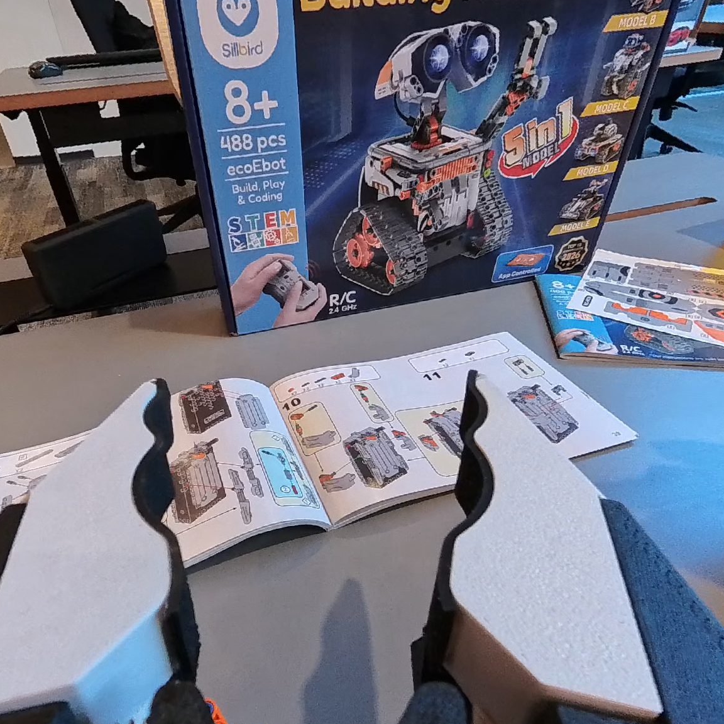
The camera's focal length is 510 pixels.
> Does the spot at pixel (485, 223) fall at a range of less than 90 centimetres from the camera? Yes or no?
yes
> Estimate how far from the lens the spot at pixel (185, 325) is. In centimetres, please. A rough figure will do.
The spot at pixel (185, 325) sits about 41 centimetres away.
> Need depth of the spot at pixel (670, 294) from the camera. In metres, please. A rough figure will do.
It's roughly 0.44 metres from the lens.
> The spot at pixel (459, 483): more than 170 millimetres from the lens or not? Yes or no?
no
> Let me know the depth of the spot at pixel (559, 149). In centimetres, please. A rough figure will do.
The camera is 40 centimetres from the spot at pixel (559, 149).
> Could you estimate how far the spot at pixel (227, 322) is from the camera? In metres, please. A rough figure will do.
Depth: 0.38 metres.
